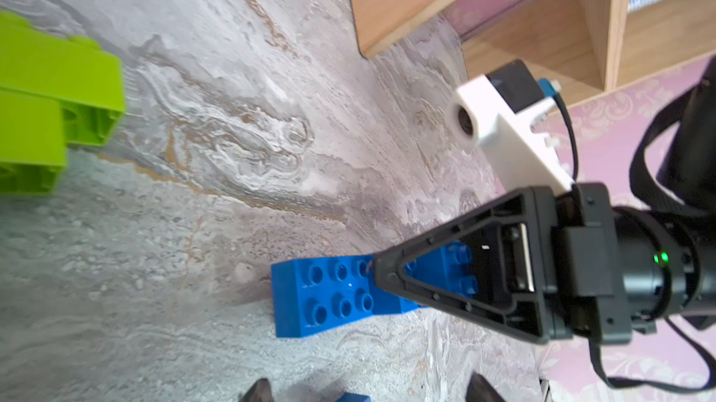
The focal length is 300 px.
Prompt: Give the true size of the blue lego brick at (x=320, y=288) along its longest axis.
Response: 4.7 centimeters

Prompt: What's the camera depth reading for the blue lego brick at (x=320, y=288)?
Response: 13.9 centimeters

